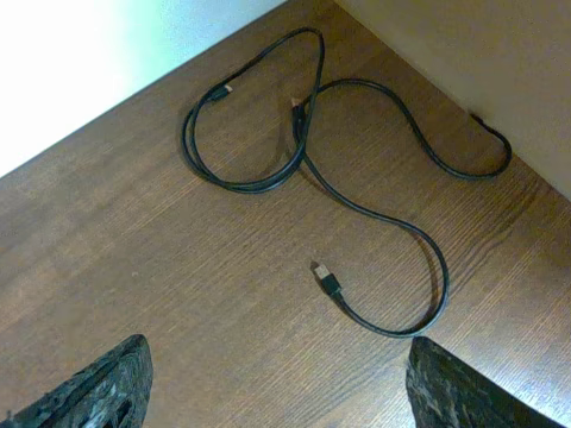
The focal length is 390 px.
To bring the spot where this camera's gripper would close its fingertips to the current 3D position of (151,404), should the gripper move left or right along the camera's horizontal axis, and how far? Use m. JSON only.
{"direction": "left", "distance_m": 0.121}

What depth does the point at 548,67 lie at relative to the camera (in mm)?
396

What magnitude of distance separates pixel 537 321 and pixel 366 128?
0.281 metres

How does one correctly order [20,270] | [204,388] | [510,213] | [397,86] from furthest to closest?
[397,86], [510,213], [20,270], [204,388]

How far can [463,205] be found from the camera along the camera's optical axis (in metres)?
0.447

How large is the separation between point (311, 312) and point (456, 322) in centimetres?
15.1

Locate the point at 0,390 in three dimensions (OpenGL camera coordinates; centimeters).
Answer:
(-25.8, -16.0, -34.3)

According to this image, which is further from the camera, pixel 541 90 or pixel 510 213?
pixel 510 213

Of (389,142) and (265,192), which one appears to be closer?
(265,192)

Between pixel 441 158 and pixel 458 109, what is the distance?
3.17 inches

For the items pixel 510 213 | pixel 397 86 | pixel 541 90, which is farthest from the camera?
pixel 397 86

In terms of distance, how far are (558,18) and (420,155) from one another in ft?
0.593

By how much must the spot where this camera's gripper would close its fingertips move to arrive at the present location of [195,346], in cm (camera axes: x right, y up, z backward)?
(-8.5, -9.3, -27.4)

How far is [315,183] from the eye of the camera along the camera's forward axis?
0.442m

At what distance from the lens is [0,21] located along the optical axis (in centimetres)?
30.4

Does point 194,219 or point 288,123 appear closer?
point 194,219

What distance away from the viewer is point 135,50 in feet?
1.377

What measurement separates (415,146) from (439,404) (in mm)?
430

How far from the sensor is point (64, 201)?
1.348ft

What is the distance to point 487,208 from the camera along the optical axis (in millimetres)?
448

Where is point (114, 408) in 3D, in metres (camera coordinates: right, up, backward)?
(-0.033, -0.038, -0.074)

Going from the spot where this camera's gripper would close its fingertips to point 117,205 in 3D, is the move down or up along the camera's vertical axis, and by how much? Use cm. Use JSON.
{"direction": "up", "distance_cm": 4.4}

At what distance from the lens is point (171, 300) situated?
38.3 cm

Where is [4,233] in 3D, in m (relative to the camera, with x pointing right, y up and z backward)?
(-0.292, -0.020, -0.394)

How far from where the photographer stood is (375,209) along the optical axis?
436mm

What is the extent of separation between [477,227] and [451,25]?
0.238m

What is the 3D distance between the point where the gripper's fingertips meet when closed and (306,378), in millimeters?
298
